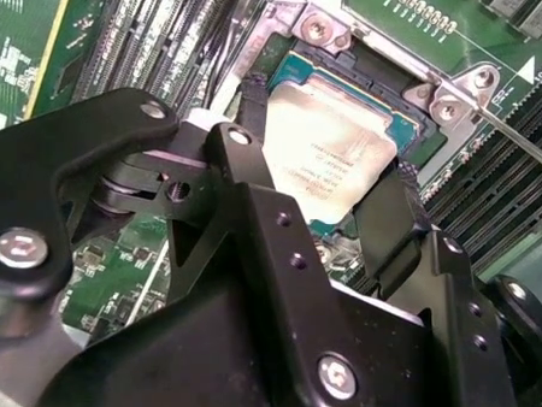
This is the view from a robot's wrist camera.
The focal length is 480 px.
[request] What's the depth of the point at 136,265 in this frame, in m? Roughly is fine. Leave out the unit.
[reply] 0.20
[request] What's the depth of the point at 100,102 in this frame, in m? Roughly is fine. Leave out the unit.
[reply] 0.10
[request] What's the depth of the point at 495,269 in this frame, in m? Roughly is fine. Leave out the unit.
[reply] 0.18
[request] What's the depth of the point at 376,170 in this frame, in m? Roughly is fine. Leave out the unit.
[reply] 0.15
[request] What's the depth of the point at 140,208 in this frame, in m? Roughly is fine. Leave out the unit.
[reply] 0.10
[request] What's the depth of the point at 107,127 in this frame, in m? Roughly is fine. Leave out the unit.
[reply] 0.09
